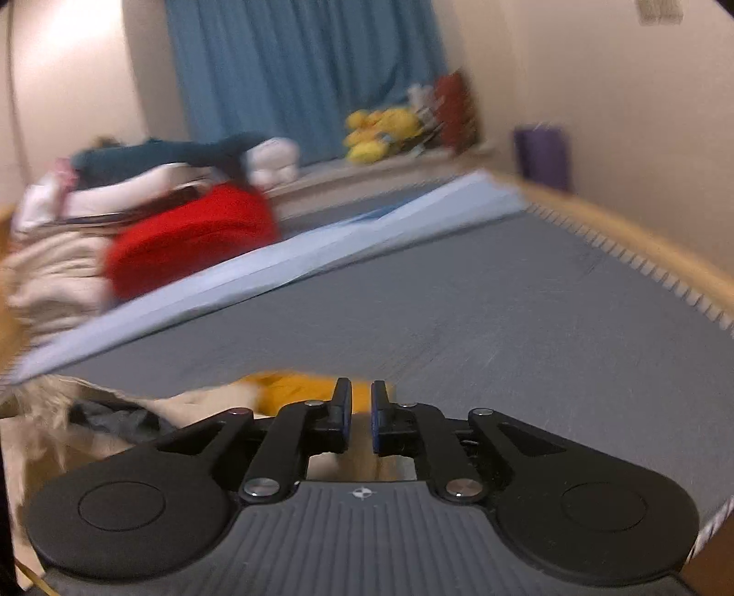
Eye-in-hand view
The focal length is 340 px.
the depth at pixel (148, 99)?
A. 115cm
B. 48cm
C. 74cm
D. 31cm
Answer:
A.
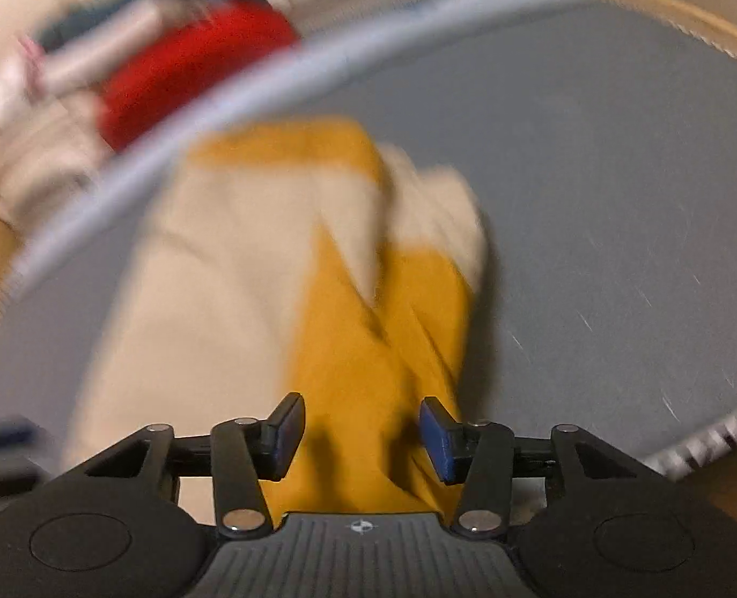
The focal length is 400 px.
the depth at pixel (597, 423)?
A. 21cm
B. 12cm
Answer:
A.
